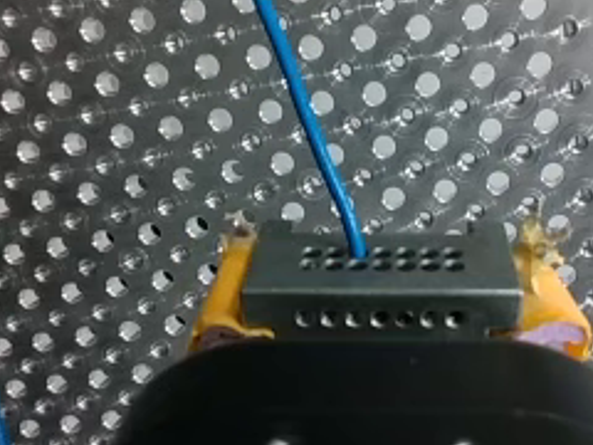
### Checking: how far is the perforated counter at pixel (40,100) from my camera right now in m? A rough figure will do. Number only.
0.30

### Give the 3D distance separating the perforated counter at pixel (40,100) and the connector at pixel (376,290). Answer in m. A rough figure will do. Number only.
0.22

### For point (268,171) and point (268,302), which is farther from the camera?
point (268,171)

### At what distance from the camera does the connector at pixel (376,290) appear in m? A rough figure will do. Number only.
0.12

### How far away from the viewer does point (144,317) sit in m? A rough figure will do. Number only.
0.32

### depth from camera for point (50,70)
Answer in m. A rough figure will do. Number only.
0.29

